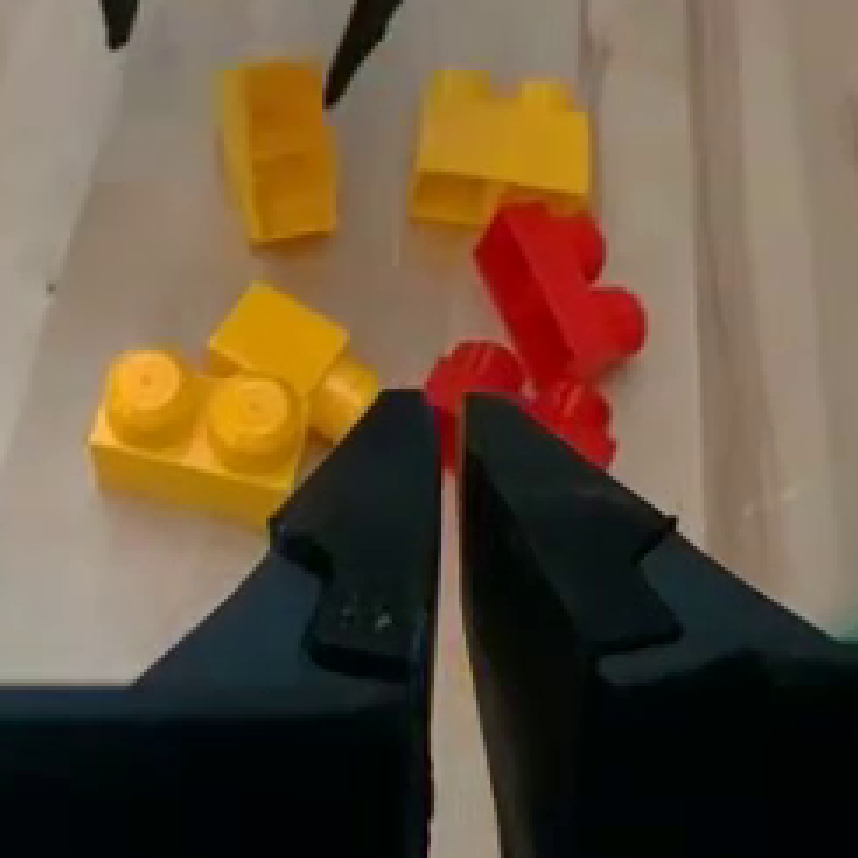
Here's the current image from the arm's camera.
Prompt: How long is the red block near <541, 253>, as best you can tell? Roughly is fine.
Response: 7 cm

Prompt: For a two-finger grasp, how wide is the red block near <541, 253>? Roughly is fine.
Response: 4 cm

